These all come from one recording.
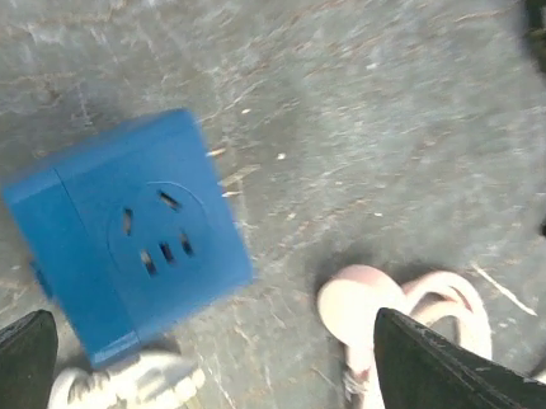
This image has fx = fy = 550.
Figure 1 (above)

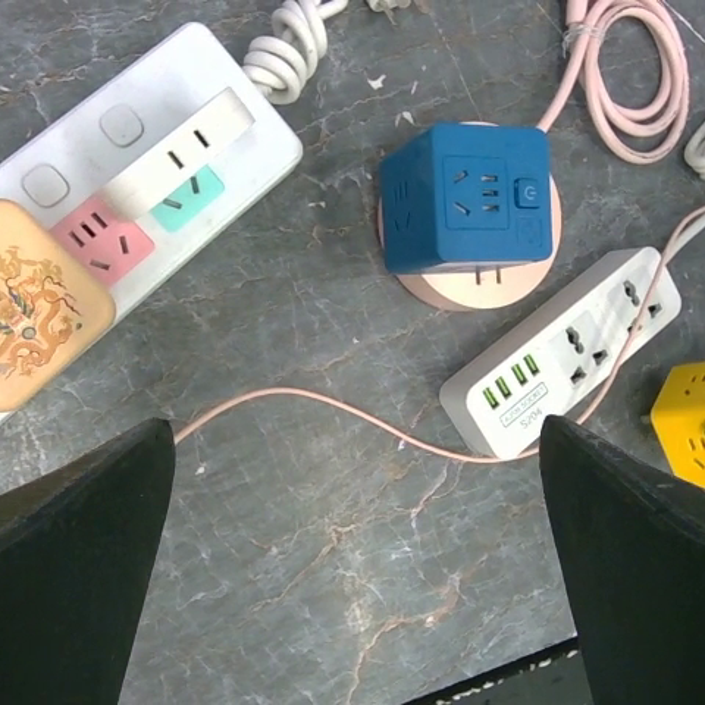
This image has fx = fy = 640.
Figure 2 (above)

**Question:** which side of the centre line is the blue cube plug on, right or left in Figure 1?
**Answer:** Left

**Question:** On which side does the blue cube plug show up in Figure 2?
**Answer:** Right

